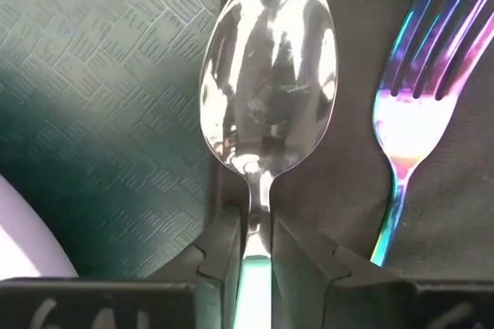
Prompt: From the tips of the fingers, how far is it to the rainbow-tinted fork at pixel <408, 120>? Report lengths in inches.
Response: 2.4 in

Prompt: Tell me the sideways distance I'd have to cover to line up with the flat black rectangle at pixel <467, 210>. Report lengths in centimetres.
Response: right 7.4 cm

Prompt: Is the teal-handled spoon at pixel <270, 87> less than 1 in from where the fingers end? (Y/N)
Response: N

